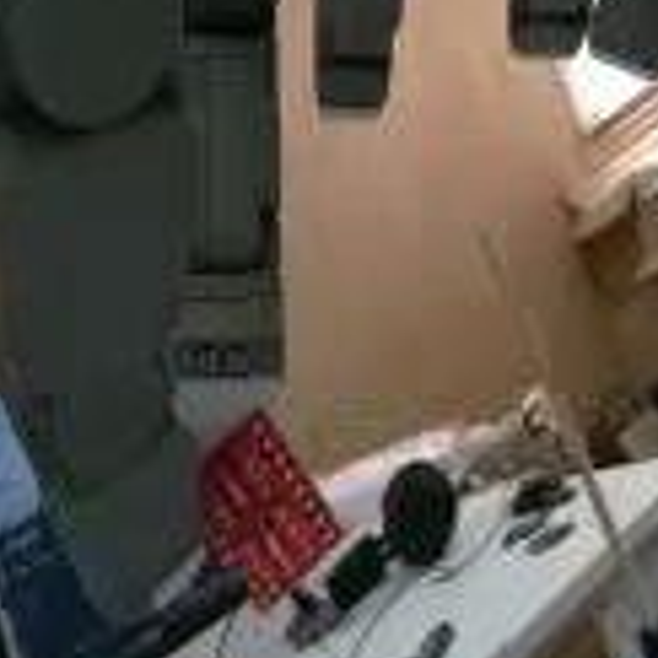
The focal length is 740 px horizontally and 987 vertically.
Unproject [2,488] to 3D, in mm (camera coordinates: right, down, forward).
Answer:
(-398, 146, 910)

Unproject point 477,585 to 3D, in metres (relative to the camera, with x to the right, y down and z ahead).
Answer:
(0.167, 0.216, 0.832)

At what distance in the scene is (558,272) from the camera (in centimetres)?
340.8

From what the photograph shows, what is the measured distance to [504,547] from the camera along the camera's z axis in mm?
894

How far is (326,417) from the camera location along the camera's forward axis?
275.8 centimetres

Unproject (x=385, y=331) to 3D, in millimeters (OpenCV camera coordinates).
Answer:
(225, 6, 2937)

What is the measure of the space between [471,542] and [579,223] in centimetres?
269.4

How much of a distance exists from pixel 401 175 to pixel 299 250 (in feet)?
1.886

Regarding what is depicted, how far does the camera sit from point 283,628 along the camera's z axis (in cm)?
109.9

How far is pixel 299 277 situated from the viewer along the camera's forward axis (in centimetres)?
283.5

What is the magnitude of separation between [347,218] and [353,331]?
36.0cm

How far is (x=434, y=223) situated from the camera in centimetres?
314.7

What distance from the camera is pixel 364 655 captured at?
2.732 ft

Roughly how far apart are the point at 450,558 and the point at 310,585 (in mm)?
209

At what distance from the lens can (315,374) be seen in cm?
277.6

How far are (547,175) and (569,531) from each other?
9.468ft

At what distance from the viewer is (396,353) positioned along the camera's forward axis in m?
2.938
